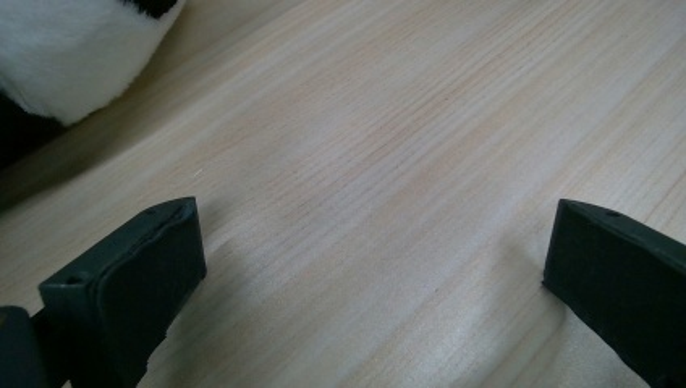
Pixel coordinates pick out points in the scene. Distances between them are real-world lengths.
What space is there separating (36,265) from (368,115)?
109 millimetres

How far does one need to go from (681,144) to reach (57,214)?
20.2 cm

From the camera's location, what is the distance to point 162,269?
2.65 inches

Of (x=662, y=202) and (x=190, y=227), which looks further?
(x=662, y=202)

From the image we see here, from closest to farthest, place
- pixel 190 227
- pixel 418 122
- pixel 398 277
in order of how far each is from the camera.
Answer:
pixel 190 227
pixel 398 277
pixel 418 122

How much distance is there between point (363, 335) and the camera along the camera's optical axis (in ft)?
0.302

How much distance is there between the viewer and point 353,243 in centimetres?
10.3

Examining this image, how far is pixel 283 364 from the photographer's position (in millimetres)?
89

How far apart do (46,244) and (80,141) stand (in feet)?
0.119

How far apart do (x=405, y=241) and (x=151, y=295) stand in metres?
0.066

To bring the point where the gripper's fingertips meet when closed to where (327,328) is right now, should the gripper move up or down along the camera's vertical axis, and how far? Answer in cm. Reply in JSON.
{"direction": "down", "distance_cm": 2.8}

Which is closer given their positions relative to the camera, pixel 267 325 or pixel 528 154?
pixel 267 325

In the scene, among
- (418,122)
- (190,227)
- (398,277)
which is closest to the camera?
(190,227)

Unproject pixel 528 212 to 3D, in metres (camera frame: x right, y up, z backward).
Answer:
(0.056, -0.006, -0.107)

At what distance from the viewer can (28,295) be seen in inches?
3.76

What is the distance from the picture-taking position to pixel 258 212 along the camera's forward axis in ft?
0.349

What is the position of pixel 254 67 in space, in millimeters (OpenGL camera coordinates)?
(-33, 48, -131)

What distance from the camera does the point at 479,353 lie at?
9.0 centimetres

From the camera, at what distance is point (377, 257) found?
0.331ft

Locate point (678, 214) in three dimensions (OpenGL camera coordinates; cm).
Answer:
(10.2, -0.6, -10.6)

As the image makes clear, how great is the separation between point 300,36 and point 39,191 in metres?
0.103

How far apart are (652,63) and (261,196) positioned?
153mm

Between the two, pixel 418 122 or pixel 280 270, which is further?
pixel 418 122

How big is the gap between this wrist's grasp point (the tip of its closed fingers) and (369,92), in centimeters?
4.5

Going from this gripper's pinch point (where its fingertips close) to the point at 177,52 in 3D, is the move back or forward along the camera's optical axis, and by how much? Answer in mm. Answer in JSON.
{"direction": "forward", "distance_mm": 21}

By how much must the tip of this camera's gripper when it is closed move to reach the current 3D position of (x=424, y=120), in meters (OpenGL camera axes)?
(0.018, 0.033, -0.007)

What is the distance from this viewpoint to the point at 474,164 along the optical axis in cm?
11.3
